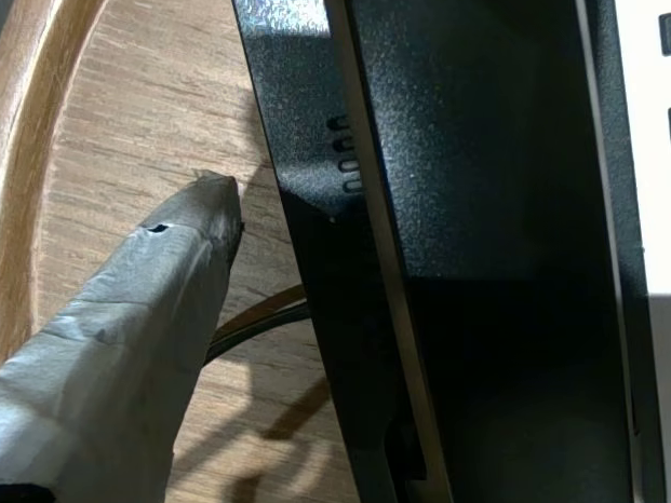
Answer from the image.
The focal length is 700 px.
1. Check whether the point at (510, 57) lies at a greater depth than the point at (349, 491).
No
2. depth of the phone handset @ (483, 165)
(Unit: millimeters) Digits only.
101
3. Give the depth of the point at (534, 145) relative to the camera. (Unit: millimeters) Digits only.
100
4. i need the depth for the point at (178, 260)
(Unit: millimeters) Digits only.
86
